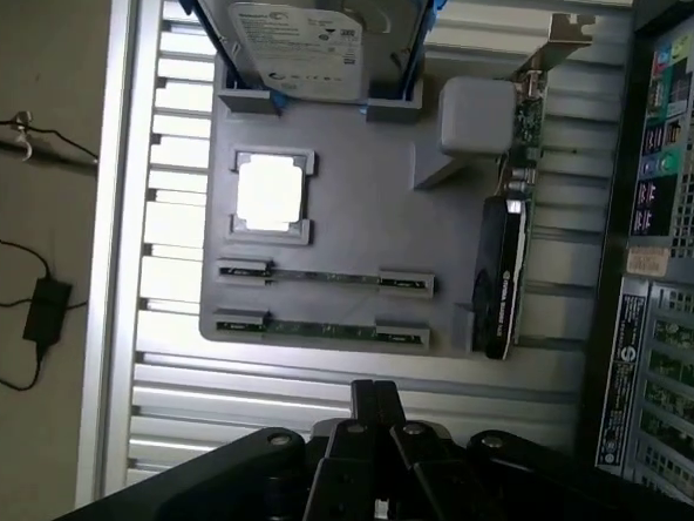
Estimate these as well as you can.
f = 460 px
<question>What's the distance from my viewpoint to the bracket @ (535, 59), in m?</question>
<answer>0.226m</answer>
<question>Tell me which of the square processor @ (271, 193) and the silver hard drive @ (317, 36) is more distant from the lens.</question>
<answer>the square processor</answer>
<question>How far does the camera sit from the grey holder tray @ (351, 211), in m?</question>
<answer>0.321m</answer>
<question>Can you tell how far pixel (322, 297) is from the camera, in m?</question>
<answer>0.324m</answer>
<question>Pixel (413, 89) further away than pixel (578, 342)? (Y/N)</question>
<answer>N</answer>
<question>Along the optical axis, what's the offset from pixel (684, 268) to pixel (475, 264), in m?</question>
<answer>0.062m</answer>
